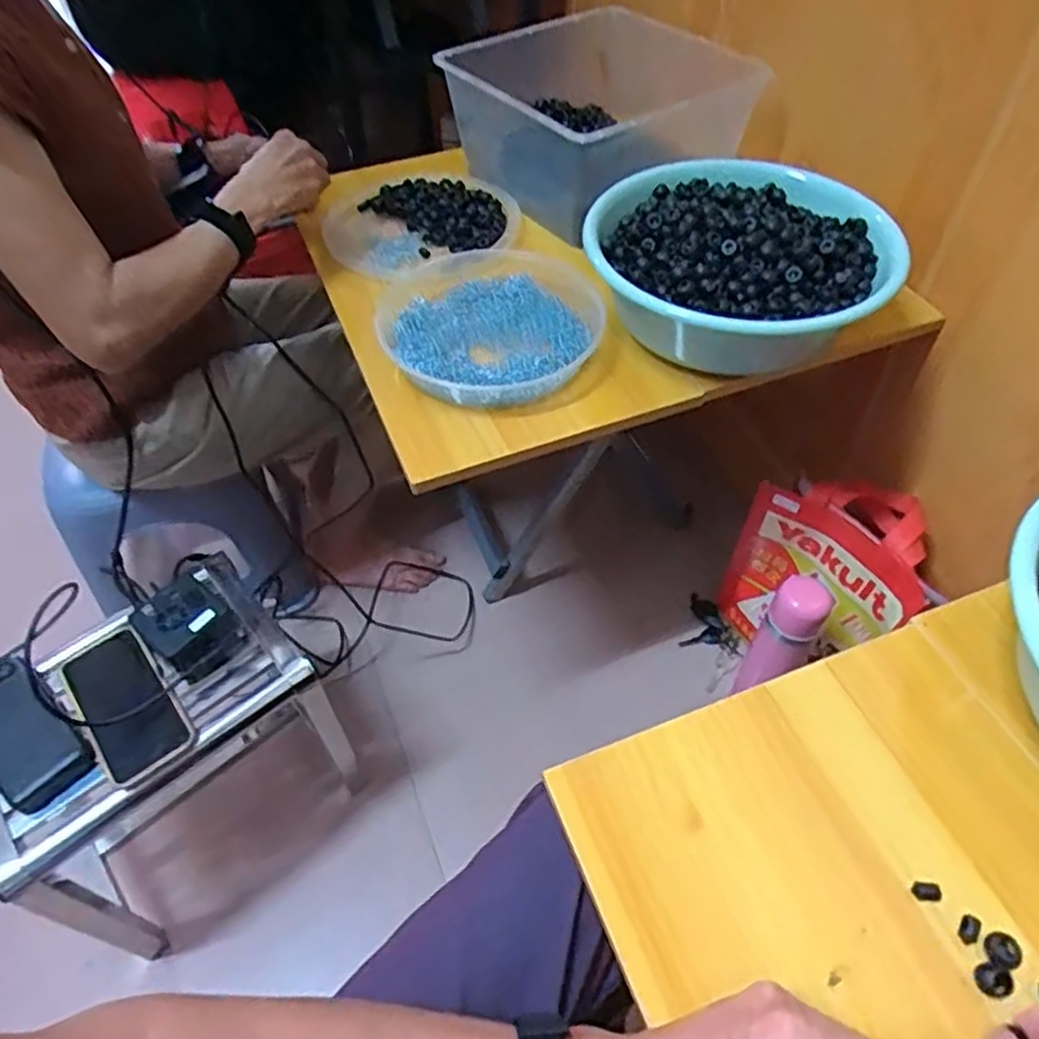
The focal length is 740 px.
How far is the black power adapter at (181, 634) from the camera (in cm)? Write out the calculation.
Edge pixels: (158, 590), (223, 666)
Real size: about 9.8 cm
Size in pixels = sqrt((223 - 158)^2 + (666 - 590)^2) = 100 px
Depth = focal length * real size / size in pixels = 740 * 9.8 / 100 = 72.5 cm
